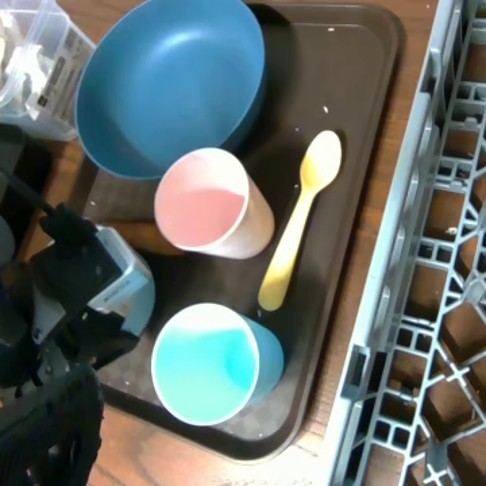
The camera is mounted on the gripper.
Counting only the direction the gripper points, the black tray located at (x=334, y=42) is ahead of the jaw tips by 15.1 inches.
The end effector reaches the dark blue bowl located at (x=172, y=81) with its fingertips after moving 5.3 inches to the left, 1.3 inches up and 16.3 inches forward.
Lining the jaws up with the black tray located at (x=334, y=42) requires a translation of 1.2 inches to the right and 2.8 inches up.
